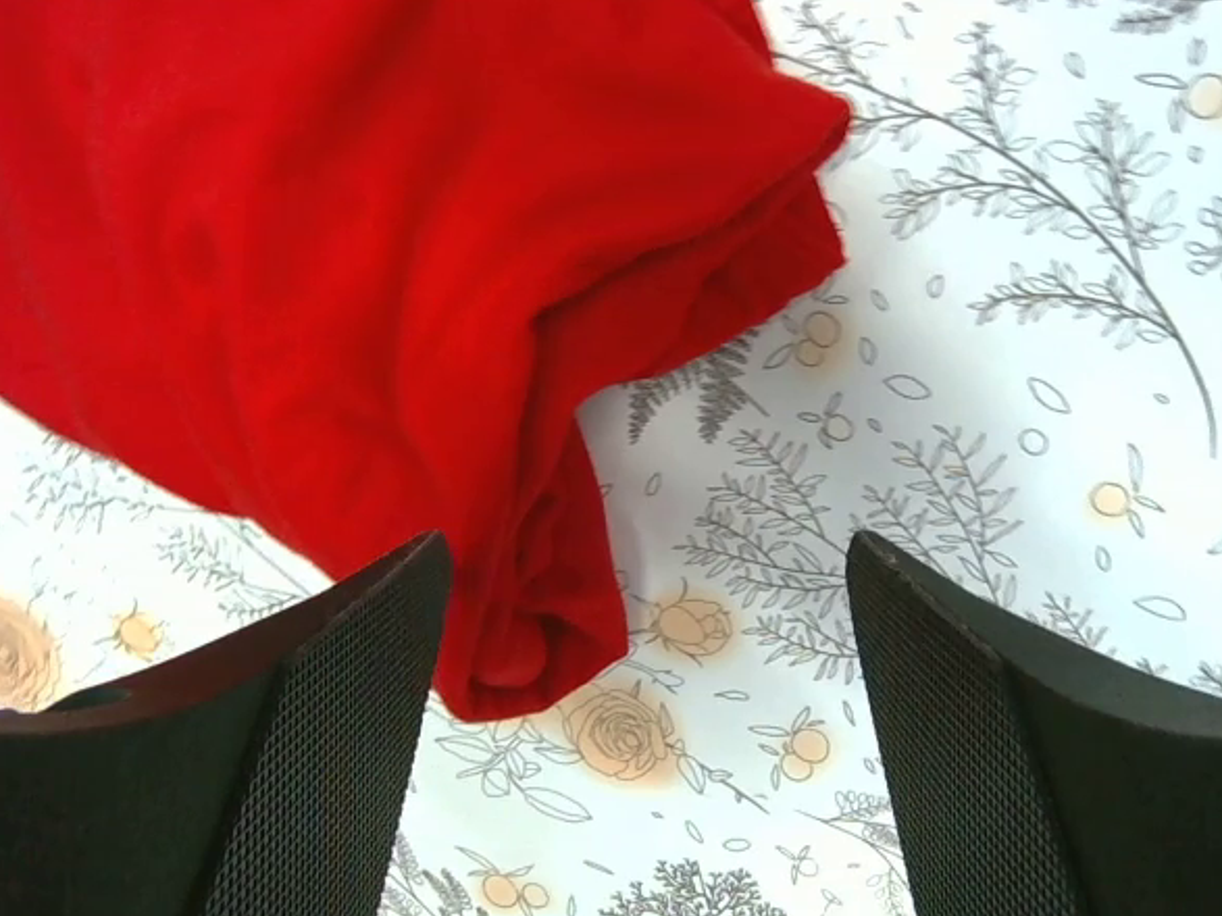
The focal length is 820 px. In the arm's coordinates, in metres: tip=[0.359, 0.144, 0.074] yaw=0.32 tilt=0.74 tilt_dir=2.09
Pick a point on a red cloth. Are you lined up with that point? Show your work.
Red cloth: at (346, 205)
Where the gripper would land, going straight down: (693, 483)
Gap right in the picture ≈ -0.066 m
Gap up in the picture ≈ 0.065 m
Picture right, in the arm's axes = (cos(yaw), sin(yaw)) = (cos(0.32), sin(0.32)) = (0.949, 0.315)
Picture up, in the arm's axes = (-sin(yaw), cos(yaw)) = (-0.315, 0.949)
Move = gap right · picture right + gap up · picture up = -0.066 · (0.949, 0.315) + 0.065 · (-0.315, 0.949) = (-0.083, 0.041) m
Target = tip + move = (0.359, 0.144) + (-0.083, 0.041) = (0.276, 0.185) m
Distance to move = √((-0.083)² + 0.041²) = 0.093 m
Lined up (within 0.02 m)? 0.093 ≥ 0.02, so no
